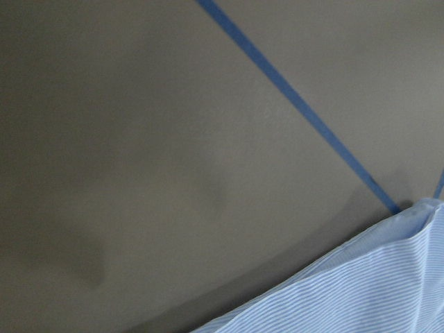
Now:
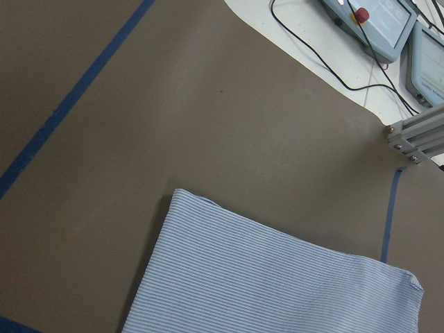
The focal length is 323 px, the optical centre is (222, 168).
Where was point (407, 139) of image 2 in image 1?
out of view
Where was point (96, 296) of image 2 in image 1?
out of view
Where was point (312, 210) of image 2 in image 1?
out of view
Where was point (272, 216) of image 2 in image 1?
out of view
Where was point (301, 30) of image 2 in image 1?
out of view
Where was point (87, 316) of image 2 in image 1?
out of view
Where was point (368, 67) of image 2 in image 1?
out of view
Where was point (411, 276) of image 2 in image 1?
out of view
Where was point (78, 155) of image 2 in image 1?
out of view
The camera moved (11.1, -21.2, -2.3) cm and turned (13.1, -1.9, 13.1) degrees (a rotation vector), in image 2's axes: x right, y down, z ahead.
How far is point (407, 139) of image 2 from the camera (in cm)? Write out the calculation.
In image 1: out of view, so can't triangulate
Depth: about 45.4 cm
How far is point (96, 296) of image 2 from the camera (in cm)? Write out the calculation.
In image 1: out of view, so can't triangulate
Depth: about 25.5 cm
